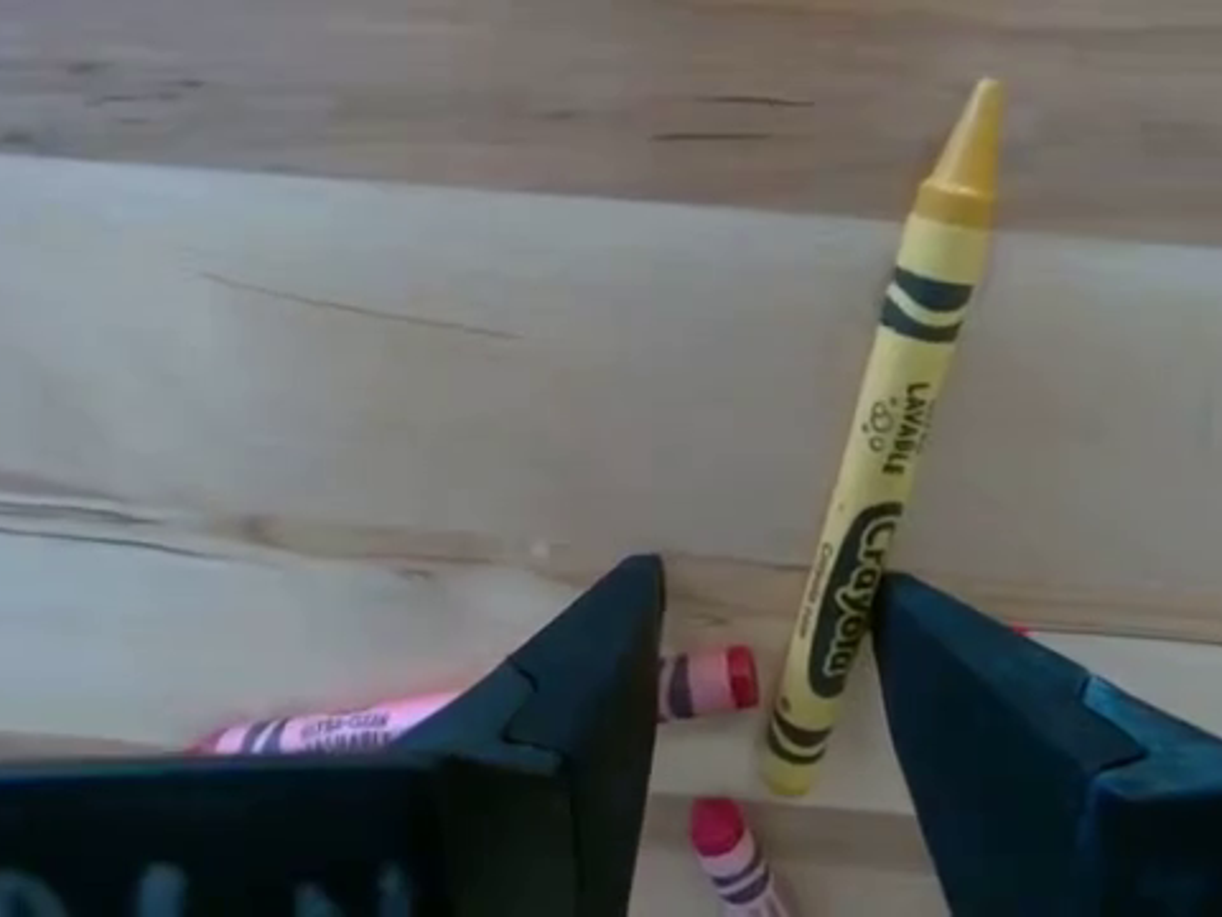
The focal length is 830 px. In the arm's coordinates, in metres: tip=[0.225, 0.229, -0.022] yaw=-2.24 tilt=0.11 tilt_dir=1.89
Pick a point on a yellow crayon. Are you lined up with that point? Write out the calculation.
Yellow crayon: pixel (882, 472)
Going straight down, the gripper lands at: (787, 599)
Offset right in the picture ~ 0.008 m
Offset up in the picture ~ 0.025 m
Picture right, in the arm's axes = (cos(yaw), sin(yaw)) = (cos(-2.24), sin(-2.24)) = (-0.620, -0.784)
Picture up, in the arm's axes = (-sin(yaw), cos(yaw)) = (0.784, -0.620)
Move = offset right * picture right + offset up * picture up = 0.008 * (-0.620, -0.784) + 0.025 * (0.784, -0.620) = (0.015, -0.022) m
Goal = tip + move = (0.225, 0.229) + (0.015, -0.022) = (0.240, 0.207) m
Length of the move = sqrt(0.015**2 + (-0.022)**2) = 0.027 m
Lined up (within 0.02 m)? 0.027 >= 0.02, so no
